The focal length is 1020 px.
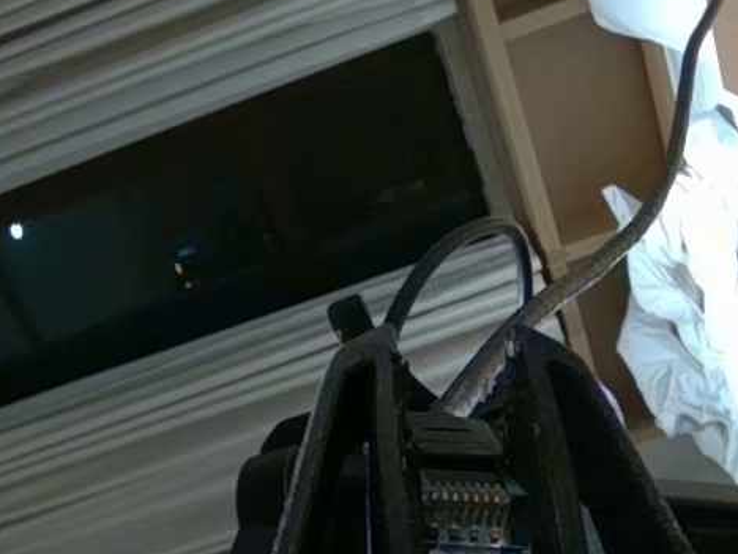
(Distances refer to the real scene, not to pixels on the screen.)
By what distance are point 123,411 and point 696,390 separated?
61.26 inches

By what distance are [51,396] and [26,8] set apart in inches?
40.84

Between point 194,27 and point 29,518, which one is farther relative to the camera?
point 29,518

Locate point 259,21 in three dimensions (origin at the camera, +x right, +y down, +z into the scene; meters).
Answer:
(-0.253, -0.573, 2.411)

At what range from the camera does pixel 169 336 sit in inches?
113.00

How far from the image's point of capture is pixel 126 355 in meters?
2.89

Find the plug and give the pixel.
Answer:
(469, 505)

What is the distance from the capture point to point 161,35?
2.44 metres

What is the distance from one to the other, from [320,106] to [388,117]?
0.17m

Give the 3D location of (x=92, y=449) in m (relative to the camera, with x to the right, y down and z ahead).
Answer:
(-0.774, 0.481, 2.807)

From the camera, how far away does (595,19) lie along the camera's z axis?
8.393 feet

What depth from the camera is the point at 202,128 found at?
2648 mm

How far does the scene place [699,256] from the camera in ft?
8.05

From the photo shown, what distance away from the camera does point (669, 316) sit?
2.67m

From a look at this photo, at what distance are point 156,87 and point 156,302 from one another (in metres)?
0.61

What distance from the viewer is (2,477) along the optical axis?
2844 mm
